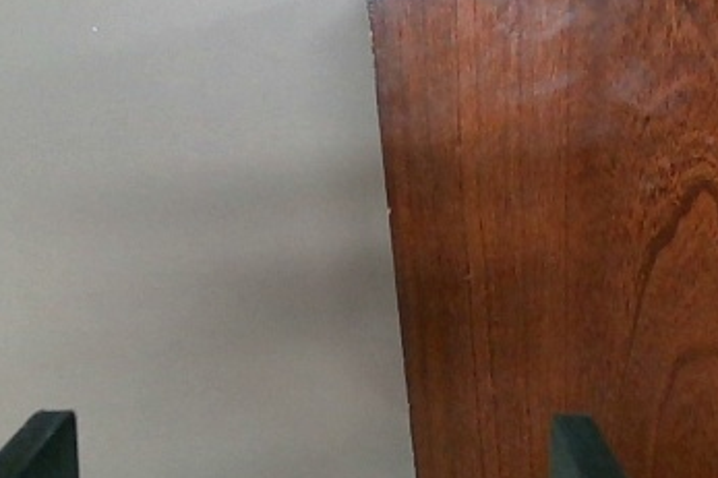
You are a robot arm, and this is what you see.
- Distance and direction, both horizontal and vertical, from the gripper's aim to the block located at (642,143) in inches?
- 5.7 inches right, 1.4 inches up
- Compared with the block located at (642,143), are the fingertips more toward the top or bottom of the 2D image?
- bottom
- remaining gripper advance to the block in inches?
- roughly 9.1 inches
